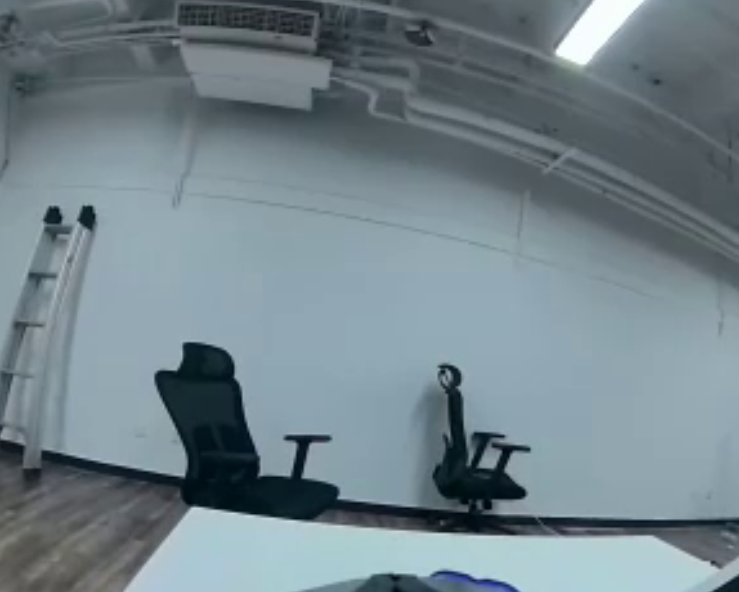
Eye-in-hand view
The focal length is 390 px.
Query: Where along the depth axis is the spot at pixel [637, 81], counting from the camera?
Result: about 9 ft
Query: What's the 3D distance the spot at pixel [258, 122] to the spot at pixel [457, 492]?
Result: about 10 ft
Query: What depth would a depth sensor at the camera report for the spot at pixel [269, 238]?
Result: about 9 ft
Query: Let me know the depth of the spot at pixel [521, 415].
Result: about 9 ft
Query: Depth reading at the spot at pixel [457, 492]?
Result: about 7 ft
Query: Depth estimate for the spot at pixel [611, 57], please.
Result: about 9 ft
